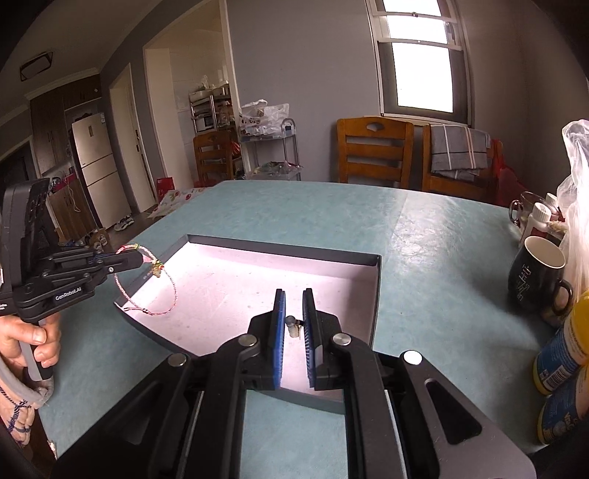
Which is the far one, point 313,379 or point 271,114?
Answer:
Point 271,114
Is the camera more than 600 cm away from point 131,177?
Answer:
No
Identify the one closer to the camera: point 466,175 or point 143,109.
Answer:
Point 466,175
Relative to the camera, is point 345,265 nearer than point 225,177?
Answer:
Yes
